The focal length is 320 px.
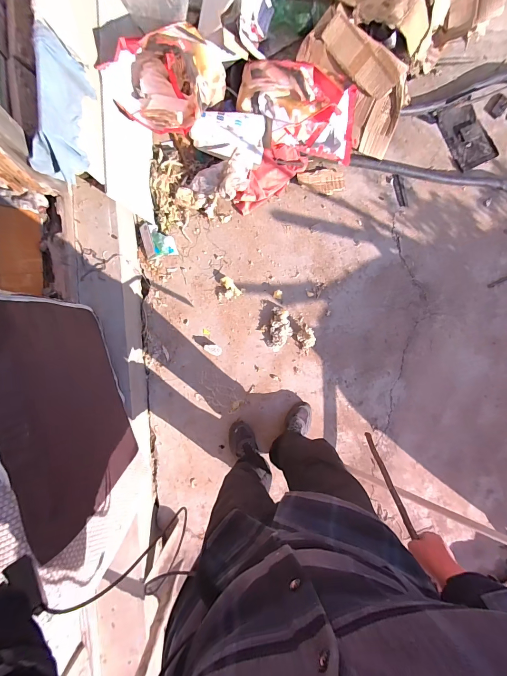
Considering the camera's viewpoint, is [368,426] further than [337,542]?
Yes

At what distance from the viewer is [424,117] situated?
1392mm

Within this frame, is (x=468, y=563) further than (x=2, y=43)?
Yes

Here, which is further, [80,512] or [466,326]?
[466,326]

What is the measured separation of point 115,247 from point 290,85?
0.902 m

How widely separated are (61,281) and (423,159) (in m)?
1.554

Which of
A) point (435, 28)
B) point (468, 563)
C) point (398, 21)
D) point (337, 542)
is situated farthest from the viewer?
point (468, 563)

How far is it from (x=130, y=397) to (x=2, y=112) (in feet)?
2.692

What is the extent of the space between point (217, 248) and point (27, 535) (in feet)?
3.551

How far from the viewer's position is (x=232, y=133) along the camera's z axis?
1205 mm

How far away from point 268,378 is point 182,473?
512mm

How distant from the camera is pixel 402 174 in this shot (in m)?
1.384

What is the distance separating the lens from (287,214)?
1350mm

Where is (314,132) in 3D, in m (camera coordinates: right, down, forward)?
(0.238, -0.801, 1.233)

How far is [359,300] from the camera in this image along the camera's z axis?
1.378m

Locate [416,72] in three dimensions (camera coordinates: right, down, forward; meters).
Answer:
(0.711, -1.157, 1.382)

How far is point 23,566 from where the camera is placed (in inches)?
16.66

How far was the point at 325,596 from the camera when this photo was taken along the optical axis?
0.858 feet

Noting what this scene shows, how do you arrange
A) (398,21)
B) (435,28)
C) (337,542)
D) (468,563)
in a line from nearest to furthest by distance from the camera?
(337,542) < (398,21) < (435,28) < (468,563)

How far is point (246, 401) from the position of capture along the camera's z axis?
130.5cm

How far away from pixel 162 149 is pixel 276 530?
138.8 centimetres

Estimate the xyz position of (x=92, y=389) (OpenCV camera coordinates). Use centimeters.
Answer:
(-43.6, 13.9, 85.9)

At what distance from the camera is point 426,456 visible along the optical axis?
56.00 inches
